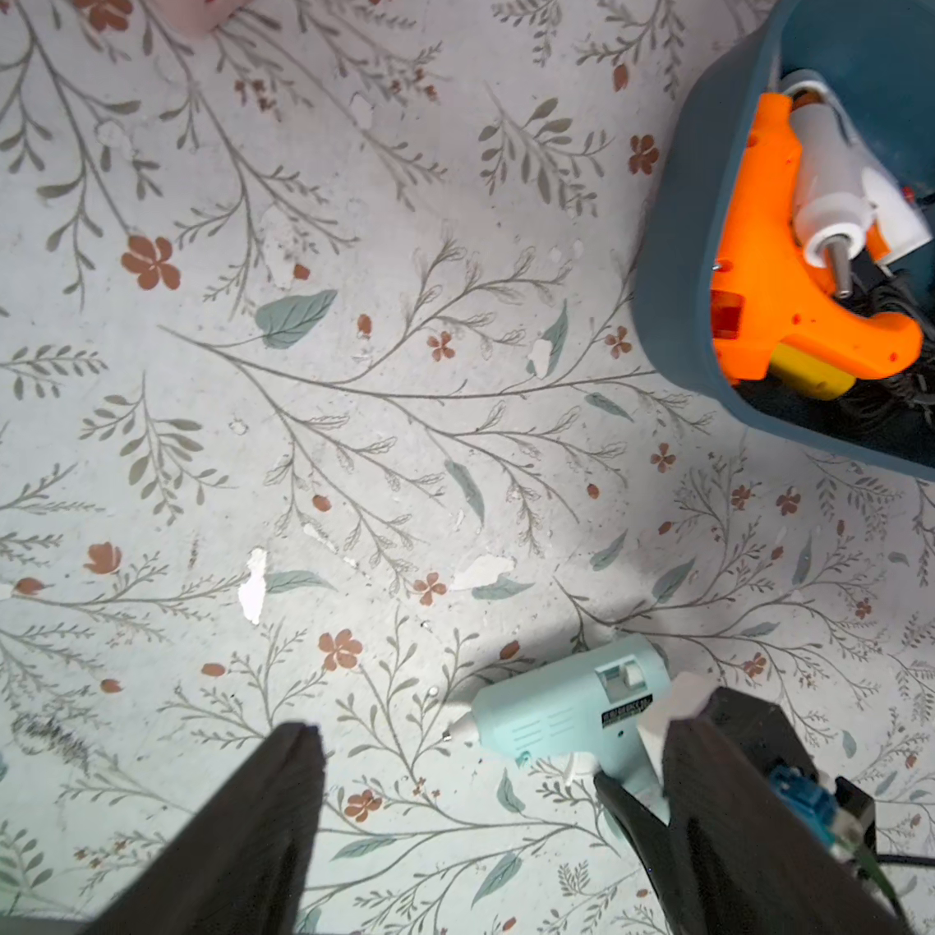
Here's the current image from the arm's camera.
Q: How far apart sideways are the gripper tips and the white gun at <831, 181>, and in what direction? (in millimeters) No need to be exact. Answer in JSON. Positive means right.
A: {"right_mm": 127}
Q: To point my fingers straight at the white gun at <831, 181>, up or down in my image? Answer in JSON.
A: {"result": "up"}
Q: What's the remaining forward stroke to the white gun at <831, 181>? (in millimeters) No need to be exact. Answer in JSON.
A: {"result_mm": 172}
